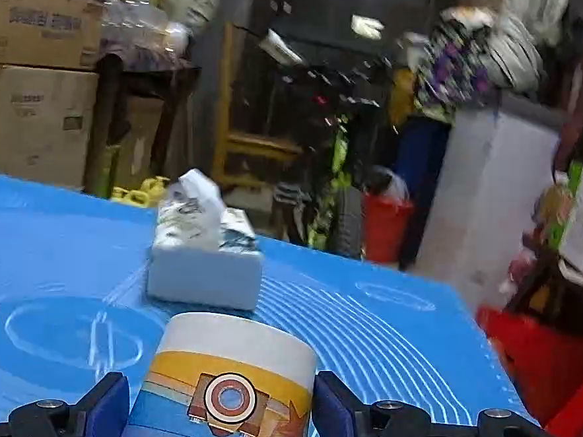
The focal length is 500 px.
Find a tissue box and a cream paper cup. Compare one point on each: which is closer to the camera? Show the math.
Tissue box: pixel (184, 272), depth ~ 38.3 cm
Cream paper cup: pixel (214, 436), depth ~ 10.8 cm
Depths: 10.8 < 38.3
Answer: cream paper cup
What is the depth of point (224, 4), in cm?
215.0
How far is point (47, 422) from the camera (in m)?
0.09
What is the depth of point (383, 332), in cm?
41.4
